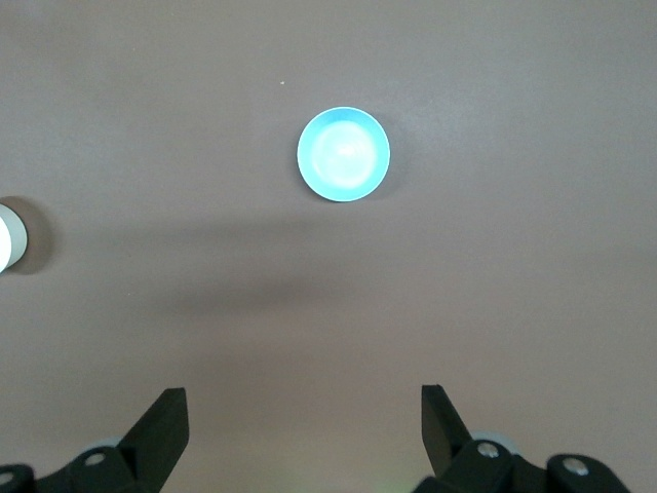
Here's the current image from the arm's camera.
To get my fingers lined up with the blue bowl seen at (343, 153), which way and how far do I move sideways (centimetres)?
right: 3.2 cm

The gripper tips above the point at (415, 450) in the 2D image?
yes

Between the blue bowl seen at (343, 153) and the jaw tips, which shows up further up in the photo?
the blue bowl seen at (343, 153)

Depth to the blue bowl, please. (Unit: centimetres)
approx. 54.9 cm

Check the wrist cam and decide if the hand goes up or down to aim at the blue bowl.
up

